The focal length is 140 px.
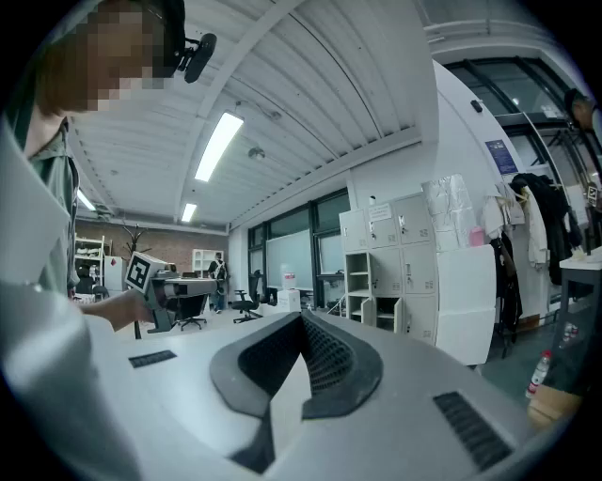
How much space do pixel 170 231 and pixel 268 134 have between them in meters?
4.23

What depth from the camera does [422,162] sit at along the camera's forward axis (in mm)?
1297

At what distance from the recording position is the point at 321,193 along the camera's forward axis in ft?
8.54

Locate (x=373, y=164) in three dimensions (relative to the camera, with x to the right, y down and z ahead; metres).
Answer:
(1.031, -1.089, 1.743)

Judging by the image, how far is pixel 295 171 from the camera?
2328mm

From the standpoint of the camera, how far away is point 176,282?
0.21m

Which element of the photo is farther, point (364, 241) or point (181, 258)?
point (181, 258)

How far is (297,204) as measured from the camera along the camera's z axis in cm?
300.4

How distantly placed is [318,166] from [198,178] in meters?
1.85

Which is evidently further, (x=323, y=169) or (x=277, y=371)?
(x=323, y=169)

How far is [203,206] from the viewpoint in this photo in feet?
10.45

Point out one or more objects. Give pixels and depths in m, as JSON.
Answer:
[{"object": "lockers", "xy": [395, 272], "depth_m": 1.132}]

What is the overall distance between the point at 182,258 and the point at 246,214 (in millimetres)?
2493

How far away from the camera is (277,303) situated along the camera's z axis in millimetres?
2345

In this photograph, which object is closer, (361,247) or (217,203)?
(361,247)

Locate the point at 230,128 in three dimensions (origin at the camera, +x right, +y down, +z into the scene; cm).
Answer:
(-63.5, -103.4, 101.3)

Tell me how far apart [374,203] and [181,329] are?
3859mm

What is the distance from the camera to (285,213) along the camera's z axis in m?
3.40
